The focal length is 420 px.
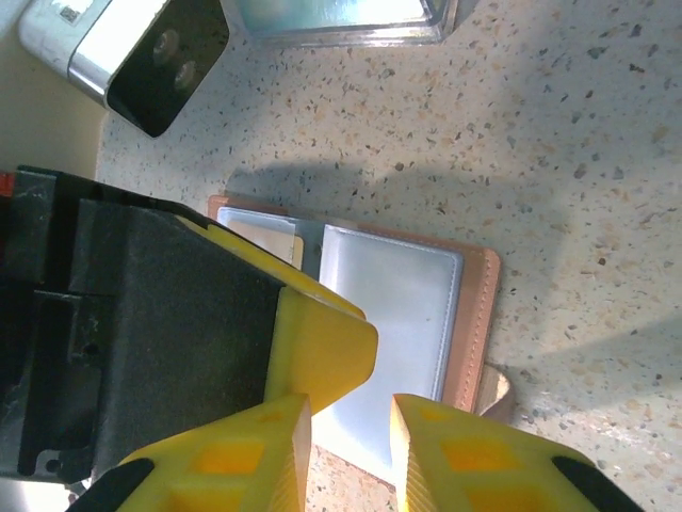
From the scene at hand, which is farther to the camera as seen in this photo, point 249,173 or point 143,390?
point 249,173

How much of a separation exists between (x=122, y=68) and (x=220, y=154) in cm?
12.9

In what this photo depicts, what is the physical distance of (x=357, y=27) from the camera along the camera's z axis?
16.3 centimetres

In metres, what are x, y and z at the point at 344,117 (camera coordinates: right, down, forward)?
(0.001, -0.060, 0.176)

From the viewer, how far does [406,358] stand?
15.6 cm

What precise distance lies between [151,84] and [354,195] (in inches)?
3.44

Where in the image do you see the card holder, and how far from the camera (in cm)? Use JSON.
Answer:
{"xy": [396, 286], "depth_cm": 15.6}

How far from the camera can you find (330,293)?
0.423 feet

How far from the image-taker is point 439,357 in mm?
148

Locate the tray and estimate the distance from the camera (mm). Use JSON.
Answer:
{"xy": [341, 32], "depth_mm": 171}

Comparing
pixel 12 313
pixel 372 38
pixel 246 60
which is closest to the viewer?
pixel 12 313

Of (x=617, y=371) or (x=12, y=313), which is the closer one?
(x=12, y=313)

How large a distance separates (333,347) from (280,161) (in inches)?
4.94

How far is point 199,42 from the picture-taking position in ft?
0.40

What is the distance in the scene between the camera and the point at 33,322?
0.09 meters

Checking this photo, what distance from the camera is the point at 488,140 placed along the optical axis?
0.14m

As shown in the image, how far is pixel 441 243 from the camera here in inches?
6.05

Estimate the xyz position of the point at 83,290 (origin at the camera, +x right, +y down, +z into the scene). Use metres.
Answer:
(-0.056, 0.007, 0.090)

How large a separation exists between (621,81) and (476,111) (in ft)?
0.14

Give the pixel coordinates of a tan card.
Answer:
(279, 249)
